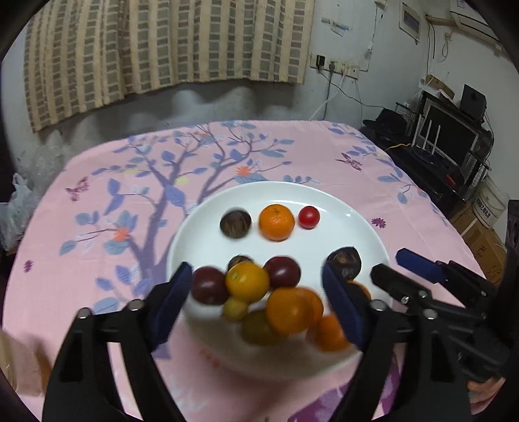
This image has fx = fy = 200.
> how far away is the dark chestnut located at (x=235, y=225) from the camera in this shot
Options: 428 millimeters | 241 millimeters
241 millimeters
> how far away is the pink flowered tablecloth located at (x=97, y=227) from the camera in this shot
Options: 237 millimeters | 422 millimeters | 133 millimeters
237 millimeters
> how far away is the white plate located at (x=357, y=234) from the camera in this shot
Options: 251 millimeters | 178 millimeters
251 millimeters
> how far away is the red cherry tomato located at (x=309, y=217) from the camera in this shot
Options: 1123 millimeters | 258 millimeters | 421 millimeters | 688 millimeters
258 millimeters
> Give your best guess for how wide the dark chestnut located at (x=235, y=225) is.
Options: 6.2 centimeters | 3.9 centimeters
3.9 centimeters
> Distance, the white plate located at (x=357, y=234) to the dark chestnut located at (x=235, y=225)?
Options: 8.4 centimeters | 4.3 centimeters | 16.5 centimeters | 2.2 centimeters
16.5 centimeters
